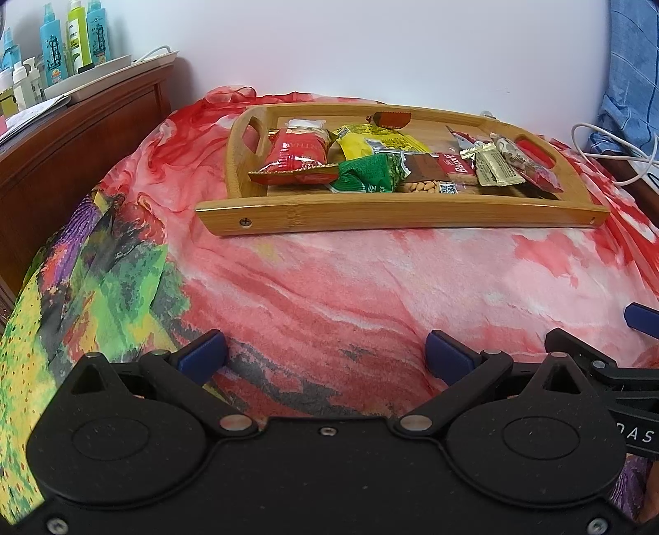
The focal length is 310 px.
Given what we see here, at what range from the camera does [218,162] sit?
0.280 meters

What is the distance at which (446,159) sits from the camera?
271 millimetres

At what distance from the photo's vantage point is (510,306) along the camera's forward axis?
165mm

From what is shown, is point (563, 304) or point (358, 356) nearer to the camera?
point (358, 356)

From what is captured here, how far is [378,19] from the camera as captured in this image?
0.438 metres

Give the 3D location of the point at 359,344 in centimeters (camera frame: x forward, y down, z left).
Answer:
(14.9, 4.2, -1.6)

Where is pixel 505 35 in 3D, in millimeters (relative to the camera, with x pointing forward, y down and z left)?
(411, -451, -357)

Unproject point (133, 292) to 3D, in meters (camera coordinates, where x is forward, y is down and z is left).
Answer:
(0.170, 0.021, 0.126)

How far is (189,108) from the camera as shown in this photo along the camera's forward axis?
48.9cm

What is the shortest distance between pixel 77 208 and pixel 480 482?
1.343ft

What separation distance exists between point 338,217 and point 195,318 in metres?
0.109

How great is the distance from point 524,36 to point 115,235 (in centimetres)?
74.7

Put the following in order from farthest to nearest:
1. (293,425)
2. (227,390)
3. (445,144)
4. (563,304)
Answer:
(445,144)
(563,304)
(227,390)
(293,425)

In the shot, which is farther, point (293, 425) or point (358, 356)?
point (358, 356)

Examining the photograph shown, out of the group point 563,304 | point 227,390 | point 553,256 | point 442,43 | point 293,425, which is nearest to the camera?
point 293,425

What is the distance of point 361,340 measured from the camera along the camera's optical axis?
0.493ft

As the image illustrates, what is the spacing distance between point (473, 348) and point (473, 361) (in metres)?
0.059

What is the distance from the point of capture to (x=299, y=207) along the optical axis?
0.189m

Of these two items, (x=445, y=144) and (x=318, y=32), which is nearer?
(x=445, y=144)

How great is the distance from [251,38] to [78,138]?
0.382 m

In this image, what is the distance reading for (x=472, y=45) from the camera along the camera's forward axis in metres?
0.444

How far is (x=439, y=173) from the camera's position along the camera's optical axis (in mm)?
234

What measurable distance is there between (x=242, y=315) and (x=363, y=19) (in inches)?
22.33
